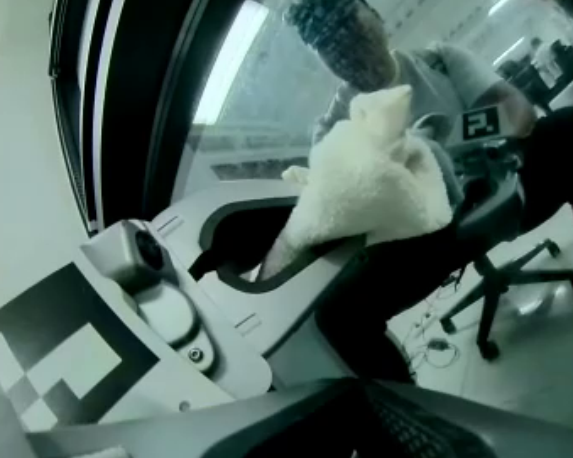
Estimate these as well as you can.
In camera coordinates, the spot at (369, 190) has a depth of 10.3 cm.
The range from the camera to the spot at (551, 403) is 29.9 cm.
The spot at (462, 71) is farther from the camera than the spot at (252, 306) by 34.0 cm.
